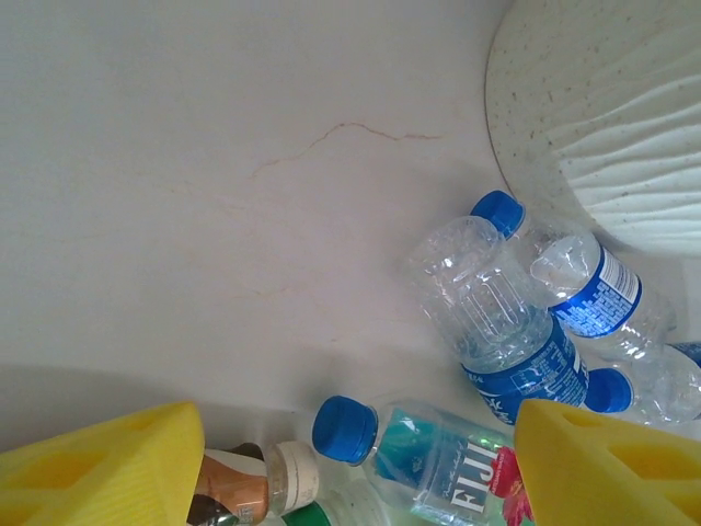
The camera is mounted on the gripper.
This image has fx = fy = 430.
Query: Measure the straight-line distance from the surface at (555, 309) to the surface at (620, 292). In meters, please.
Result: The distance separating the surface at (555, 309) and the surface at (620, 292) is roughly 0.039 m.
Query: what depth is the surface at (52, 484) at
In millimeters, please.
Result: Seen from the camera, the surface at (52, 484) lies at a depth of 68 mm.
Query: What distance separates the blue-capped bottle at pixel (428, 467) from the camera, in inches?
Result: The blue-capped bottle at pixel (428, 467) has a depth from the camera of 8.6 in.
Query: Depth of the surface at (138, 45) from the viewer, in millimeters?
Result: From the viewpoint of this photo, the surface at (138, 45) is 218 mm away.
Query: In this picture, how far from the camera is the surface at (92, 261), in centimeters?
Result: The camera is separated from the surface at (92, 261) by 20.7 cm.
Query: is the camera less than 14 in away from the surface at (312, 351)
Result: yes
